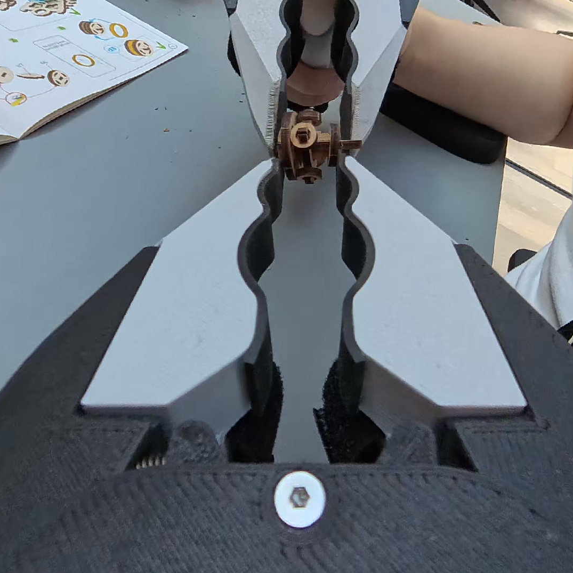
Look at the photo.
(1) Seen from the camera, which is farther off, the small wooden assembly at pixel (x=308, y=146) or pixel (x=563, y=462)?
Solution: Probably the small wooden assembly at pixel (x=308, y=146).
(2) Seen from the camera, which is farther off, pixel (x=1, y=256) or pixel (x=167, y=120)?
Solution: Probably pixel (x=167, y=120).
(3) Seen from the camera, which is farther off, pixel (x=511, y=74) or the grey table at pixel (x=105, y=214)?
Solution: Probably pixel (x=511, y=74).
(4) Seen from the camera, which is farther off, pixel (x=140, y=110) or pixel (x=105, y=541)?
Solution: Probably pixel (x=140, y=110).
